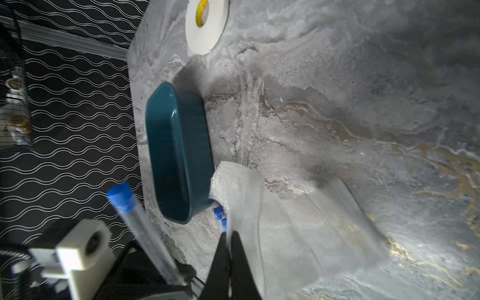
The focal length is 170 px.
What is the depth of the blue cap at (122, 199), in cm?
12.3
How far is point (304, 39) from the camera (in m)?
0.187
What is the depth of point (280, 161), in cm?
22.1
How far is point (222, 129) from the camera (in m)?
0.300
